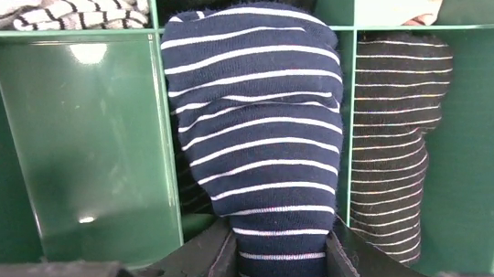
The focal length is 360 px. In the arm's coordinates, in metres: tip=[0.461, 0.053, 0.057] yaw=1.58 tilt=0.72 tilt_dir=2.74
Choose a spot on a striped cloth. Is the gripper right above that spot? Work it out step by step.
Striped cloth: at (253, 72)
Spot straight below the gripper: (256, 181)
Error right in the image ≈ -0.021 m
Error up in the image ≈ 0.053 m
Image right, in the arm's axes = (cos(yaw), sin(yaw)) = (cos(1.58), sin(1.58)) = (-0.009, 1.000)
Image up, in the arm's axes = (-sin(yaw), cos(yaw)) = (-1.000, -0.009)
Move = error right * image right + error up * image up = -0.021 * (-0.009, 1.000) + 0.053 * (-1.000, -0.009) = (-0.053, -0.021) m
New position = tip + move = (0.461, 0.053) + (-0.053, -0.021) = (0.408, 0.032) m
Distance to move = sqrt((-0.053)^2 + (-0.021)^2) = 0.057 m
Lined up (within 0.02 m)? 0.057 >= 0.02, so no
